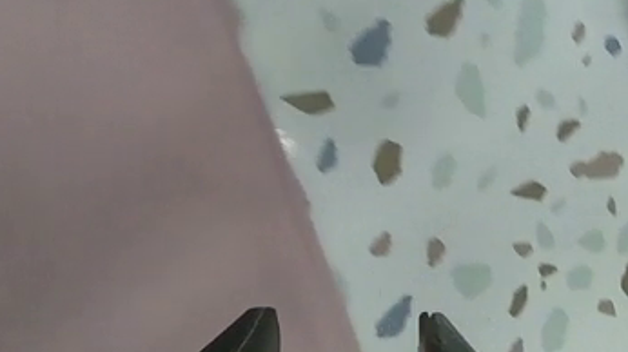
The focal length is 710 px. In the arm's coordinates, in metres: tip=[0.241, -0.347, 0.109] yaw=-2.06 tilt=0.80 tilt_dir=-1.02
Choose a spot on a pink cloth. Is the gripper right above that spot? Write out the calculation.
Pink cloth: at (49, 193)
Going straight down, the gripper lands at: (220, 237)
Error right in the image ≈ -0.051 m
Error up in the image ≈ 0.018 m
Image right, in the arm's axes = (cos(yaw), sin(yaw)) = (cos(-2.06), sin(-2.06)) = (-0.470, -0.883)
Image up, in the arm's axes = (-sin(yaw), cos(yaw)) = (0.883, -0.470)
Move = error right * image right + error up * image up = -0.051 * (-0.470, -0.883) + 0.018 * (0.883, -0.470) = (0.040, 0.037) m
New position = tip + move = (0.241, -0.347) + (0.040, 0.037) = (0.281, -0.310) m
Distance to move = sqrt(0.040^2 + 0.037^2) = 0.054 m
Lined up (within 0.02 m)? 0.054 >= 0.02, so no
